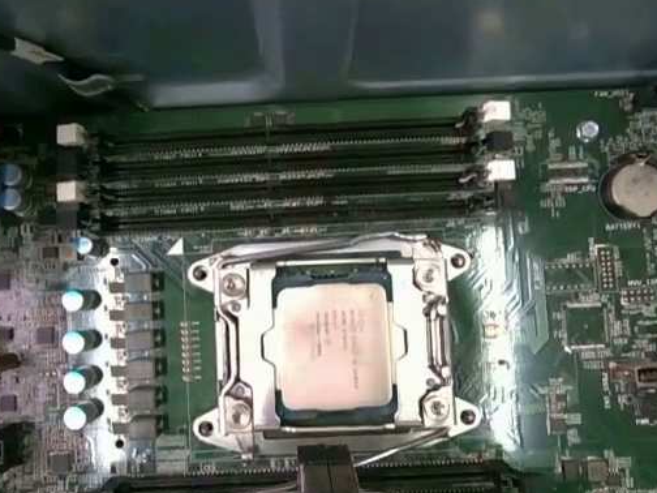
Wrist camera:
Q: What's the distance to the point at (168, 136) from the camera position? Use cm.
A: 18.9
Q: How far is the point at (44, 262) from the socket seen at (220, 338)? Use cm.
A: 7.2
Q: 10 centimetres — is the coin cell battery seen at (635, 185) closer than that to the camera?
A: No
